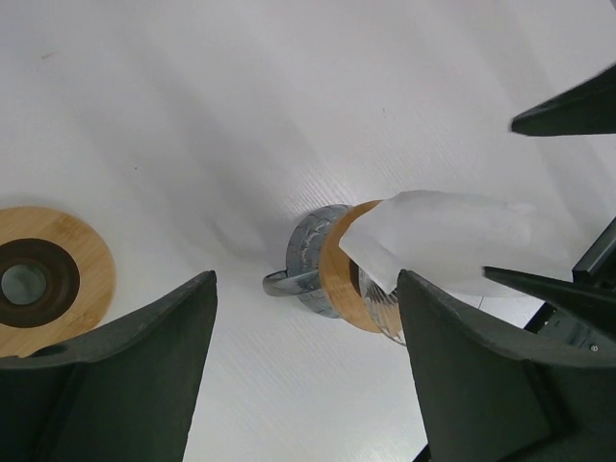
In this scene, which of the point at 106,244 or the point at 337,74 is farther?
the point at 337,74

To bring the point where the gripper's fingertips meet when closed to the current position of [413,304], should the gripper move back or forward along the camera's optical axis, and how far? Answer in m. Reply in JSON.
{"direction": "back", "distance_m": 0.020}

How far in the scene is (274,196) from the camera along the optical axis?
0.366 metres

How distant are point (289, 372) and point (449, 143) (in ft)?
1.004

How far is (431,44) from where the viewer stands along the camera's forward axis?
0.431 m

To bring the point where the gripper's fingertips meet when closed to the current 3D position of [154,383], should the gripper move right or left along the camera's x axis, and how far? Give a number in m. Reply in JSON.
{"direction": "left", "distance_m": 0.036}

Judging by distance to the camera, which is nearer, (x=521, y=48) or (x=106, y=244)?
(x=106, y=244)

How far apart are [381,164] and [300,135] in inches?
3.67

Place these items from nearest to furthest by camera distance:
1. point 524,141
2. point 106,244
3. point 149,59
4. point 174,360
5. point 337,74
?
point 174,360 < point 106,244 < point 149,59 < point 337,74 < point 524,141

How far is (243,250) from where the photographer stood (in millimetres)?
354

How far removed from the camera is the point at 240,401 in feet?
1.141

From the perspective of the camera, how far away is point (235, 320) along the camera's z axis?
13.76 inches

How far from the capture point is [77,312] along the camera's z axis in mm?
301

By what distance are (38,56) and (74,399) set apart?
0.357 m

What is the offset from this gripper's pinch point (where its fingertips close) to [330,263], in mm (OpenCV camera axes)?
(16, 3, 122)

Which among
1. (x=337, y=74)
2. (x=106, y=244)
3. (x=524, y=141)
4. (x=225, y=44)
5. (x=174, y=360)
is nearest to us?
(x=174, y=360)

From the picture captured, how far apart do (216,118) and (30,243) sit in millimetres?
184

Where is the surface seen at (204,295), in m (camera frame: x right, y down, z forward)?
(-0.038, 0.021, 0.132)

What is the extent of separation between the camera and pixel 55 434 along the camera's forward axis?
0.060 m

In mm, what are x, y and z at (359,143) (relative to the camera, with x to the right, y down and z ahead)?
(51, -95, 396)

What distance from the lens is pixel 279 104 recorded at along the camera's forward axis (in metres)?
0.371

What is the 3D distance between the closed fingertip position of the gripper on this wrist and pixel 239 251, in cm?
21.4

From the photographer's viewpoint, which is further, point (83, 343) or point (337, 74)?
point (337, 74)

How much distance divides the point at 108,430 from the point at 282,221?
0.984 ft

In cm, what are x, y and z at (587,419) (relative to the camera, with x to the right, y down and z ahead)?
(4.0, 2.7, 5.3)

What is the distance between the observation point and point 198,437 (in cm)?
33.5

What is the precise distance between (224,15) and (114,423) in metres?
0.379
